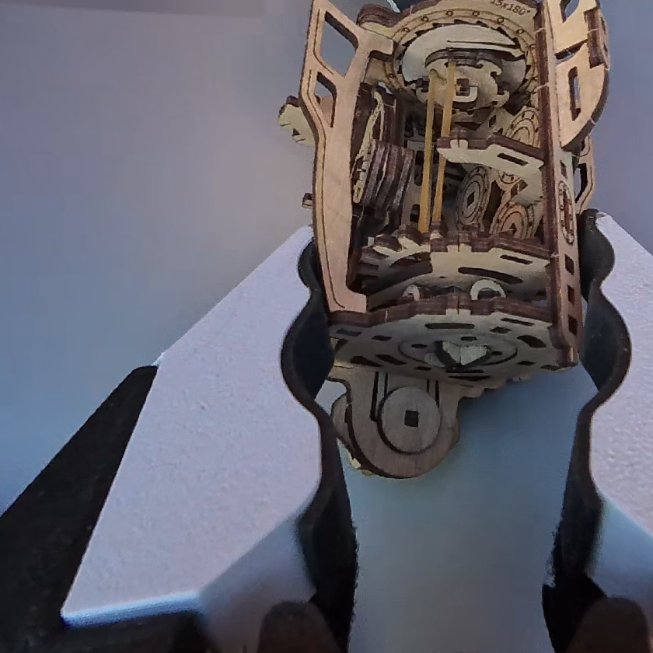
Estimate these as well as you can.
greater camera distance (the table @ <1, 256>, the surface at <302, 480>): The table @ <1, 256>.
the surface at <68, 29> depth (from camera): 9.7 inches.
the surface at <426, 417>/the surface at <90, 49> farther from lens: The surface at <90, 49>.
depth at the surface at <334, 385>: 7.0 inches.
